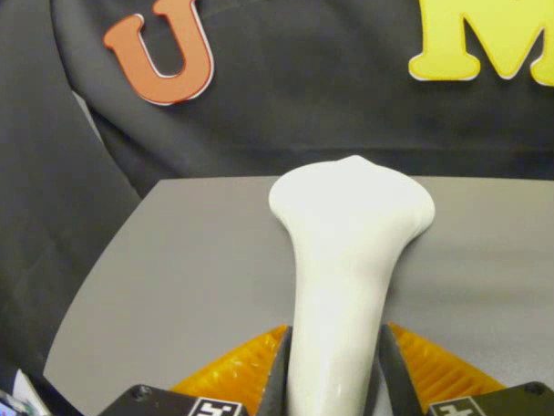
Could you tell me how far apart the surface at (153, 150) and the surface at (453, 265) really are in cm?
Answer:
76.1
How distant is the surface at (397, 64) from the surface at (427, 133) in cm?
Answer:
16.3
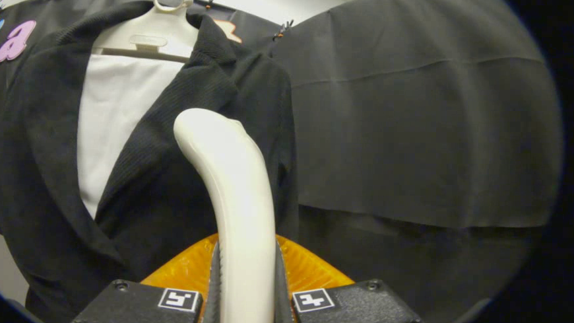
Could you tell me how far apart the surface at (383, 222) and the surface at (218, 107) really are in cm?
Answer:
41.7
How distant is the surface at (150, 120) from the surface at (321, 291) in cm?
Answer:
18.9
